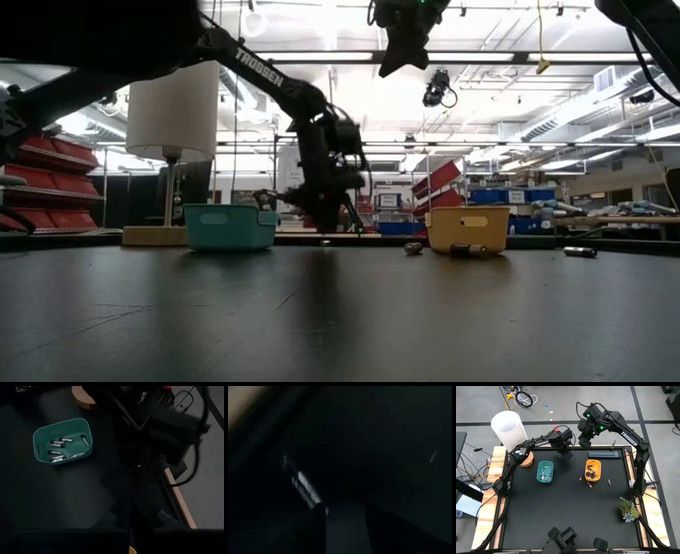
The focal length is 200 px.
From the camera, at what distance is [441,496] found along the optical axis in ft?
0.47

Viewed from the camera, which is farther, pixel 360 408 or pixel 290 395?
pixel 360 408

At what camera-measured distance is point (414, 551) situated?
0.196ft

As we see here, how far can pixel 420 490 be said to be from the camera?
0.14 metres

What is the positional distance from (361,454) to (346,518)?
1.68 inches

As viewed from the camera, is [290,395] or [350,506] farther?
[350,506]

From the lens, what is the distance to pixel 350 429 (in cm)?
12.6

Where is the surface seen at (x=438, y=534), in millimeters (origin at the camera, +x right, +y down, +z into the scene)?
(70, 46, 143)

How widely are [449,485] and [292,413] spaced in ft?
0.38

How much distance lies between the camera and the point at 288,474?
0.12 m

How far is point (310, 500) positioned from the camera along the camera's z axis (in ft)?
0.41

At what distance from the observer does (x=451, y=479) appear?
14.2 cm

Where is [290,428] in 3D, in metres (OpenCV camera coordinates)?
(-0.030, -0.025, 0.118)

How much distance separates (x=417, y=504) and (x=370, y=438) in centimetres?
5.7

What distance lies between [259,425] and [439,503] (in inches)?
5.08

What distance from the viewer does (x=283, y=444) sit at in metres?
0.12

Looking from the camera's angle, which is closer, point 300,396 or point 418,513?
point 300,396

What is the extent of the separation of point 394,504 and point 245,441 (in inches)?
4.03

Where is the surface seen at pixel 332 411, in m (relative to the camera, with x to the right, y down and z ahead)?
(-0.005, -0.036, 0.123)

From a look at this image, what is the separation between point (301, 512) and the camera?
127mm

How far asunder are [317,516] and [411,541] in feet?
0.13
